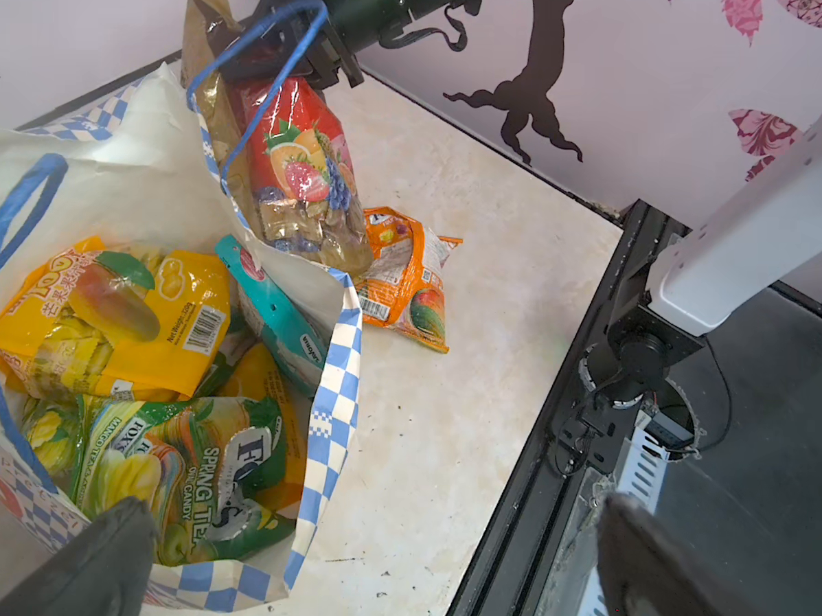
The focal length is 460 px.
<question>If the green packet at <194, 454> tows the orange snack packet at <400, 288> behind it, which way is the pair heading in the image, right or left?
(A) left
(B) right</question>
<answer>(A) left</answer>
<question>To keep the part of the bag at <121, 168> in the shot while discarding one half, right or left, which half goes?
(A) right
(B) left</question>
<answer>(A) right</answer>
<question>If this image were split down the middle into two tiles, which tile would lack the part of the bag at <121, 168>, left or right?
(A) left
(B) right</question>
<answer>(B) right</answer>
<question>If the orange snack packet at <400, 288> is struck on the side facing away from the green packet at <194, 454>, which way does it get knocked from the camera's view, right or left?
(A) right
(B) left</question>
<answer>(B) left</answer>
